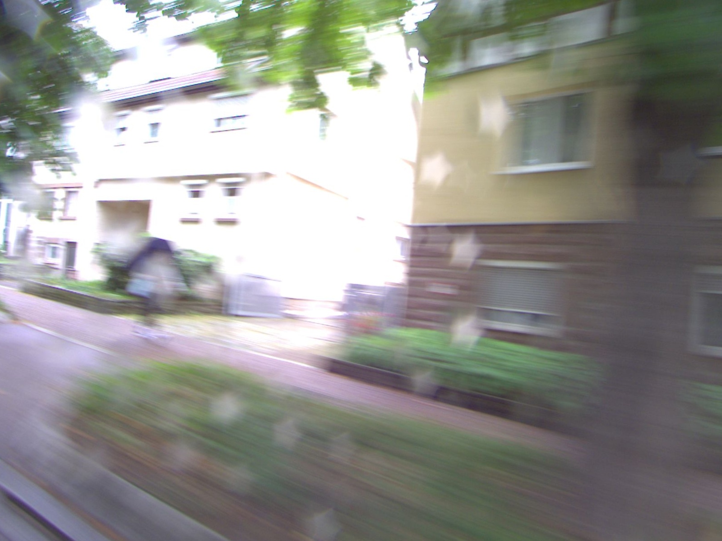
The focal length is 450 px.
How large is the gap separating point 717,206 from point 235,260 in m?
12.4

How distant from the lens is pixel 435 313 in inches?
339

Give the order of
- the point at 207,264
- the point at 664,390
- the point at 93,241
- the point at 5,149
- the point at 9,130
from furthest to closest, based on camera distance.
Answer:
1. the point at 93,241
2. the point at 207,264
3. the point at 9,130
4. the point at 5,149
5. the point at 664,390

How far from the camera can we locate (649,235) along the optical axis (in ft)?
6.92

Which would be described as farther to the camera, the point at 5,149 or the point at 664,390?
the point at 5,149

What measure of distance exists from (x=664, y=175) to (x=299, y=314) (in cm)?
1269

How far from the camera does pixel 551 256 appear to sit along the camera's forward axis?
7522mm

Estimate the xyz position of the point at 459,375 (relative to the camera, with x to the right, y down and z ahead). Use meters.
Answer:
(1.31, 1.35, 5.99)

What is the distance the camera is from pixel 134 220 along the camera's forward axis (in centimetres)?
1771

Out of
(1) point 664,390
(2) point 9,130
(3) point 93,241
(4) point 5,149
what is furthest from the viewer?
(3) point 93,241

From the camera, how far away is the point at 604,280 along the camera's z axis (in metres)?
2.19

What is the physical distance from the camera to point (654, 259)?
2.08 m

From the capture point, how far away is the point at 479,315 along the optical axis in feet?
26.9

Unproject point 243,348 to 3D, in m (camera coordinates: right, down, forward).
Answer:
(-2.12, 1.35, 7.87)

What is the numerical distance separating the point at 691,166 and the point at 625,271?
506 mm

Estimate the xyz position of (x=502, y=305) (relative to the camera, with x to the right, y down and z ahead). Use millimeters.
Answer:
(2520, 619, 8106)

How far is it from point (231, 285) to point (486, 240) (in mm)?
7008

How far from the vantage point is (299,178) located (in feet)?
46.2

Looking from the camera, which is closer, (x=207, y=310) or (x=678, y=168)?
(x=678, y=168)

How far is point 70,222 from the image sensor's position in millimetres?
16915

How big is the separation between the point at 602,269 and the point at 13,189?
875 cm

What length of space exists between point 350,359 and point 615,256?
192 inches

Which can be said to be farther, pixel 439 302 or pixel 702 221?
pixel 439 302
